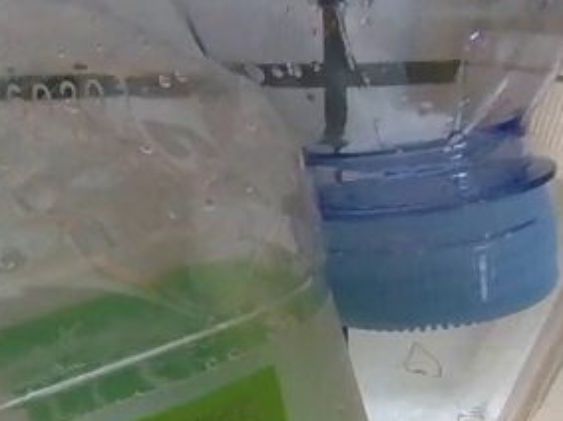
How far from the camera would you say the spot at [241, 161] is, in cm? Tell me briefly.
The spot at [241, 161] lies at roughly 8.9 cm from the camera.

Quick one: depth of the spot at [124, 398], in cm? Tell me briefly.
The distance between the lens and the spot at [124, 398] is 6.8 cm.

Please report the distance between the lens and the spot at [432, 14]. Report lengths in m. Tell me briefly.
The camera sees the spot at [432, 14] at a depth of 0.135 m.

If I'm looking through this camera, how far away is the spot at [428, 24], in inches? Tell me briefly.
From where the picture was taken, the spot at [428, 24] is about 5.3 in away.

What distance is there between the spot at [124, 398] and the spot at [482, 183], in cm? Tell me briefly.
A string stretched from the spot at [124, 398] to the spot at [482, 183] would measure 4.9 cm.

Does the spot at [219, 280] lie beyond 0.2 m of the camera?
no

